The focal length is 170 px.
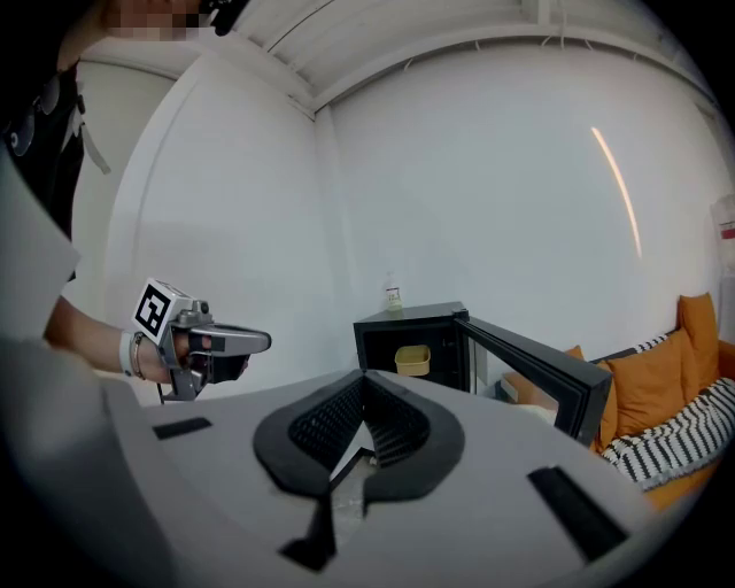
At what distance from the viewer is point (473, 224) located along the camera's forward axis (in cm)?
71.4

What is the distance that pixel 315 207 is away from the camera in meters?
1.044

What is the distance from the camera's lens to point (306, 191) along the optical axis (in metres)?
0.988

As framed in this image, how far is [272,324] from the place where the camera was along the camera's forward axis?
70.4 cm

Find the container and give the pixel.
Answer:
(412, 360)

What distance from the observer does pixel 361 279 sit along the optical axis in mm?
993

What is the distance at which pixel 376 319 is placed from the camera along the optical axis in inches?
24.47

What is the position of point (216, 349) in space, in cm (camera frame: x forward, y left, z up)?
(16.9, 18.9, -7.7)

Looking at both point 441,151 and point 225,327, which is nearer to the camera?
point 225,327

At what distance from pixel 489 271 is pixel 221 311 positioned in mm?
1124

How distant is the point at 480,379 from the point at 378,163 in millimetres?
1154

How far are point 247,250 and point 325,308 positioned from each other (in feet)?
1.697

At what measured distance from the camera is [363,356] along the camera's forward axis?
1.995 ft

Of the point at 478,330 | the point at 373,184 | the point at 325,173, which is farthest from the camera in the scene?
the point at 325,173

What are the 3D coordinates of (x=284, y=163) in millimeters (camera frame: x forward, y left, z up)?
(856, 502, 748)

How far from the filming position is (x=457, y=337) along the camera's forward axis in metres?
0.420

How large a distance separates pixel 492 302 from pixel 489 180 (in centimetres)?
58.4

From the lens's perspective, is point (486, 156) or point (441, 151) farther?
point (441, 151)
